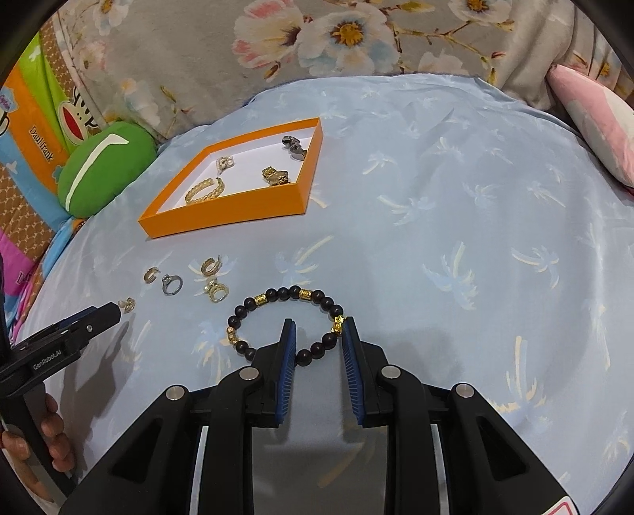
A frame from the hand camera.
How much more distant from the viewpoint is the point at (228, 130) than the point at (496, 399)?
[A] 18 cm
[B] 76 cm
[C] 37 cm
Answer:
C
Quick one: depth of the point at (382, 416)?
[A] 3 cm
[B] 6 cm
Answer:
B
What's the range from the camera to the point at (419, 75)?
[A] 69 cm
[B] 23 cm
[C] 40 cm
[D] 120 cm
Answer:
C
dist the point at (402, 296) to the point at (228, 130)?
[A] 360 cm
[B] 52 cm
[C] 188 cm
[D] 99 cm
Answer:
B
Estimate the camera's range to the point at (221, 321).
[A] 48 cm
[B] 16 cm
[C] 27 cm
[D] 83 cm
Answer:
B
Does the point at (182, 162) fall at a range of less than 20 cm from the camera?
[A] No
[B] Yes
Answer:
A
